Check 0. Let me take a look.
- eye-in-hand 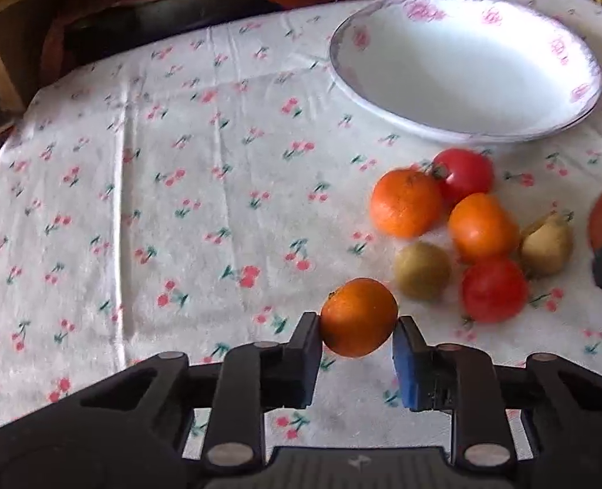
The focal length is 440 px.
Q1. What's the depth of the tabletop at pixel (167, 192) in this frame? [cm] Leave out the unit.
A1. 24.5

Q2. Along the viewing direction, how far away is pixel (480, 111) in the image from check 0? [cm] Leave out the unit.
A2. 24.5

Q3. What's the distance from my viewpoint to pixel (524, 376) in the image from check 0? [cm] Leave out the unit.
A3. 8.7

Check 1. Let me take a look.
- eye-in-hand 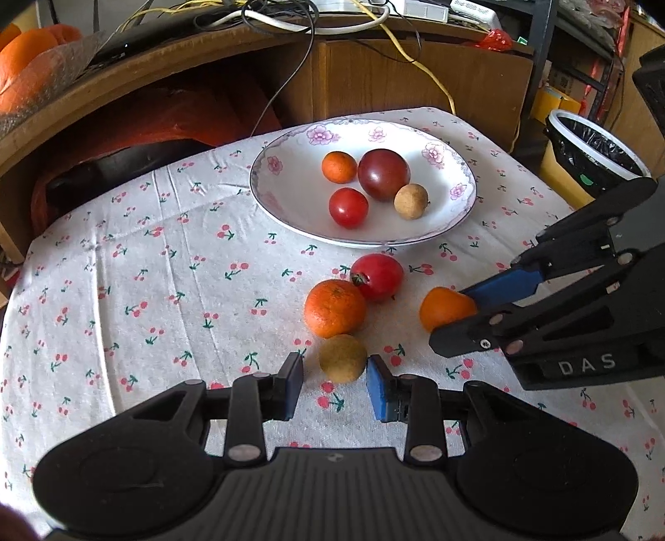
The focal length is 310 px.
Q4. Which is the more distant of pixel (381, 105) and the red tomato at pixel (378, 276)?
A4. pixel (381, 105)

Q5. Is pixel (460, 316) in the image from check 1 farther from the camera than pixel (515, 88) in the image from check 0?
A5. No

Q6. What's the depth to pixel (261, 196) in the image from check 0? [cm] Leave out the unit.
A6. 23.6

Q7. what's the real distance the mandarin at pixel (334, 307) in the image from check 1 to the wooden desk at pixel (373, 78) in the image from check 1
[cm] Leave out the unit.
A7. 30.7

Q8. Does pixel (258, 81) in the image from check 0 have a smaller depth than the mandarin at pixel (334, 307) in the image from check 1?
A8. No

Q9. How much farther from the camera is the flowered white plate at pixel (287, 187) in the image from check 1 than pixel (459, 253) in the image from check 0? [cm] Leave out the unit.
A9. 5.6

